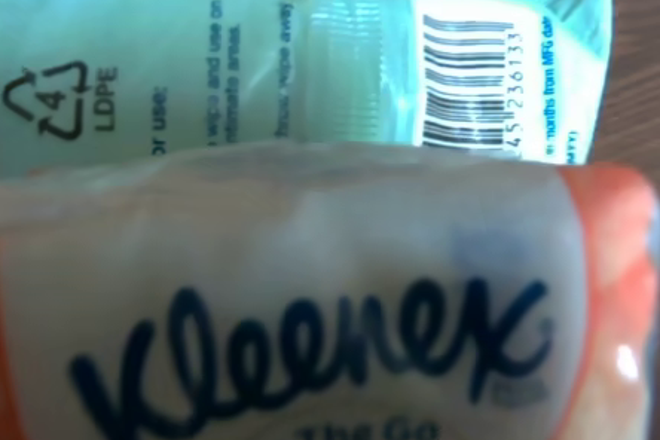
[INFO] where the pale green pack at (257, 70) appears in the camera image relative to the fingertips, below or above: above
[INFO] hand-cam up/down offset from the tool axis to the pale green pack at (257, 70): 5 cm up
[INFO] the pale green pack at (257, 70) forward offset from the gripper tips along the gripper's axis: 8 cm
